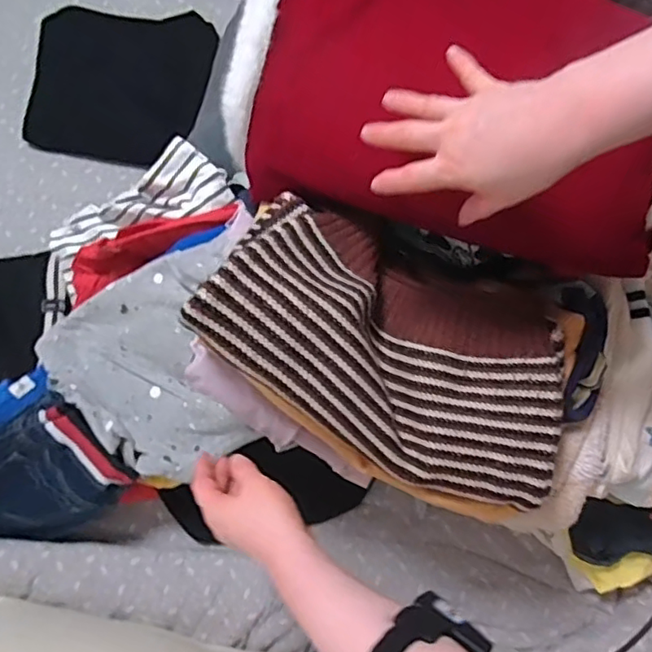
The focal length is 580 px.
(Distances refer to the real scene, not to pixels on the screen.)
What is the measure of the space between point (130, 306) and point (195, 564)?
1.242 ft

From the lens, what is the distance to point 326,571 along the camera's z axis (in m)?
0.457

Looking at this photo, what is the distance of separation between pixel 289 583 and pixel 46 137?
96.0 centimetres

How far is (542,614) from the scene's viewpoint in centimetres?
77.5

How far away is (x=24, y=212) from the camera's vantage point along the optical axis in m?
1.090

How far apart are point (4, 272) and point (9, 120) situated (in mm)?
303

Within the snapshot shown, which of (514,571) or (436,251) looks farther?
(514,571)

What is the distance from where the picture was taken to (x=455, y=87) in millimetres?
431

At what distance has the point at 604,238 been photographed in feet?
1.594

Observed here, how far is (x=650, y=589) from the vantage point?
0.738m

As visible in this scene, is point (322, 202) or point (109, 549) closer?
point (322, 202)

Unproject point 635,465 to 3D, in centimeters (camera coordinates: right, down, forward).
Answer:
(33.9, 15.3, 58.5)

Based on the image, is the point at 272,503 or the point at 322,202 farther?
the point at 322,202

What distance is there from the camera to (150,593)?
842mm

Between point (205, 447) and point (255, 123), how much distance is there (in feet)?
1.291

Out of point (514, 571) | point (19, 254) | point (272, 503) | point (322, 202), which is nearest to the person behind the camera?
point (272, 503)

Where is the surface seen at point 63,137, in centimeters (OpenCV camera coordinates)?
(-44.3, -32.8, 113.3)

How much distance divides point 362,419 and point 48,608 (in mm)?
584

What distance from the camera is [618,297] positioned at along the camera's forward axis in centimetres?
60.5

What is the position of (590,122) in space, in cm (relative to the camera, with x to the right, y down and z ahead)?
(16.0, -12.2, 33.0)

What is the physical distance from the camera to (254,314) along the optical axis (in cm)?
50.8

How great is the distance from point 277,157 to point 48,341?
0.429 m

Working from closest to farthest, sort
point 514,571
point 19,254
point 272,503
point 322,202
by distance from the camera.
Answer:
point 272,503, point 322,202, point 514,571, point 19,254
